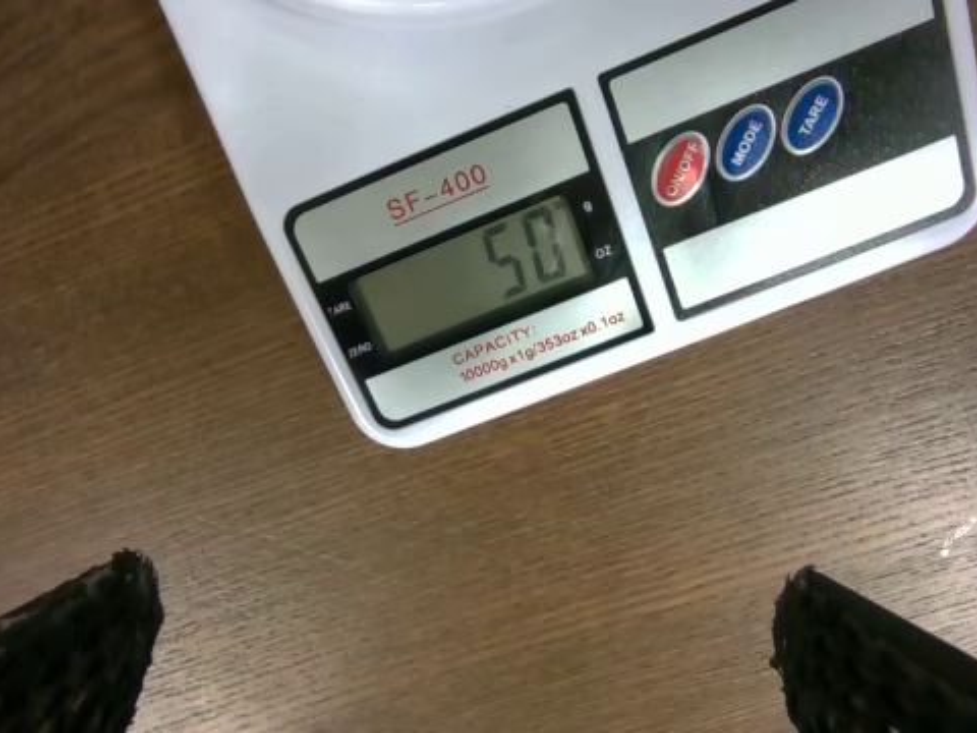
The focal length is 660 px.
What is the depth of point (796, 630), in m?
0.09
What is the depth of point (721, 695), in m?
0.18
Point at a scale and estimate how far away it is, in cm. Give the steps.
Location: (461, 102)
Opposite edges: (259, 223), (973, 223)
Size in the image = 973 - 259 = 714 px
Physical size: about 15.9 cm
Depth = focal length * physical size / size in the image = 660 * 15.9 / 714 = 14.7 cm
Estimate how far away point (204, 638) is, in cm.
18.9
